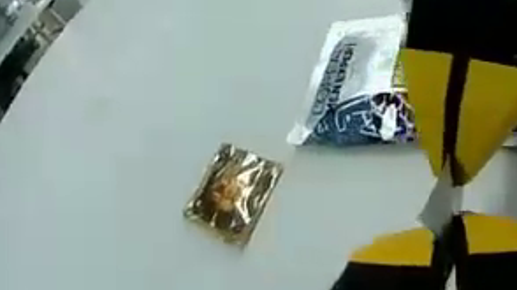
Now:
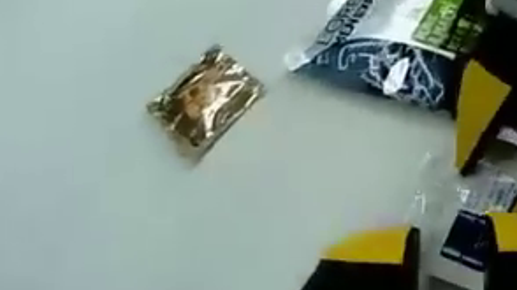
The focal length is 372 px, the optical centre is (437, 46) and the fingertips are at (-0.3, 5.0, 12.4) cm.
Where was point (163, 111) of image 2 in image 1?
[199, 212]
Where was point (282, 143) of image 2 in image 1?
[314, 208]
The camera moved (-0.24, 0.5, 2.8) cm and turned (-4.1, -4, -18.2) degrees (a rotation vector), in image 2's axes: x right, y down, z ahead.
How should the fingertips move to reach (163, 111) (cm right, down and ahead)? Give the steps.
Match in image 1: (199, 212)
Lens distortion: too large to triangulate
Estimated depth ≈ 17.5 cm
Right of the camera ≈ -16.3 cm
Down from the camera ≈ 3.9 cm
From the fingertips = (right, down, depth) − fingertips = (-16.3, 3.9, 17.5) − (-0.3, 5.0, 12.4) = (-16.0, -1.1, 5.1) cm
Would the fingertips close on that exact spot? no
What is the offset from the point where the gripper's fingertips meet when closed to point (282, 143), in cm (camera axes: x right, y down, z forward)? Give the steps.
Match in image 1: (314, 208)
Lens distortion: too large to triangulate
Estimated depth ≈ 16.5 cm
Right of the camera ≈ -7.5 cm
Down from the camera ≈ 4.7 cm
From the fingertips = (right, down, depth) − fingertips = (-7.5, 4.7, 16.5) − (-0.3, 5.0, 12.4) = (-7.2, -0.3, 4.1) cm
Would the fingertips close on that exact spot? no
